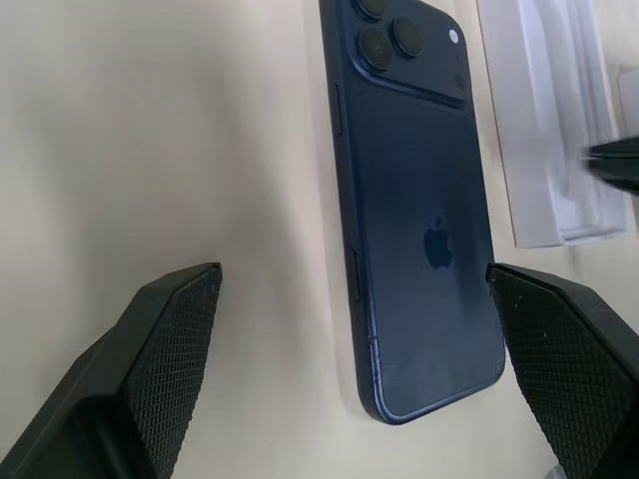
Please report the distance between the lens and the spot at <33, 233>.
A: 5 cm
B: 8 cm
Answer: B: 8 cm
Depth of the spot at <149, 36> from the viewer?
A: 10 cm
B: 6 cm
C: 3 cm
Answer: A: 10 cm
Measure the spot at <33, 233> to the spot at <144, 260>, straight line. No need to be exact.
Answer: 2 cm
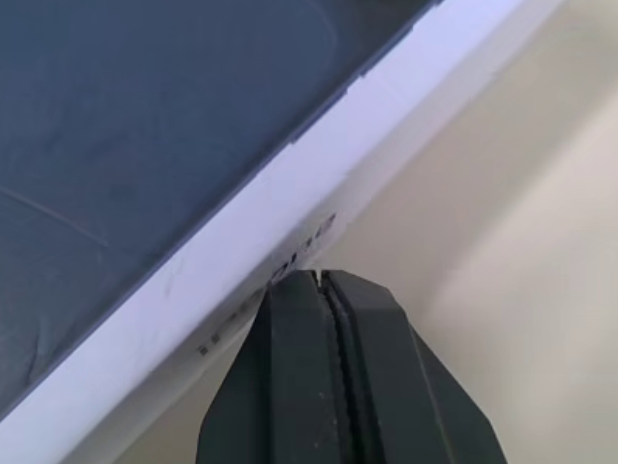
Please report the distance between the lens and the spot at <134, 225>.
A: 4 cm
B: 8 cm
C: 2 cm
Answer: B: 8 cm
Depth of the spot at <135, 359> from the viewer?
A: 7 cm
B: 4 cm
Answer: A: 7 cm
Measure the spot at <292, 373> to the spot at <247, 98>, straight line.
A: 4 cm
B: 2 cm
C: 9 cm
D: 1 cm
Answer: A: 4 cm
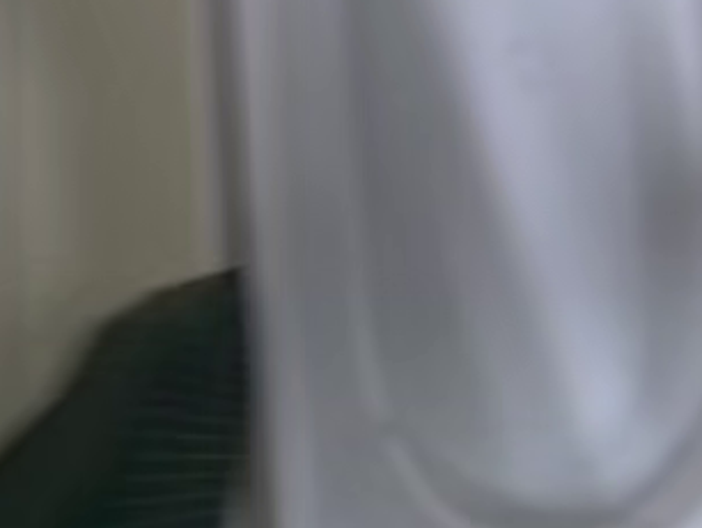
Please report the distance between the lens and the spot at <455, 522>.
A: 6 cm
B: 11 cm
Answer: B: 11 cm
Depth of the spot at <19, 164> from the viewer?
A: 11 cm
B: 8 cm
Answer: A: 11 cm
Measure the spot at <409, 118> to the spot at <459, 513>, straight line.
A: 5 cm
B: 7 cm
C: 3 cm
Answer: A: 5 cm
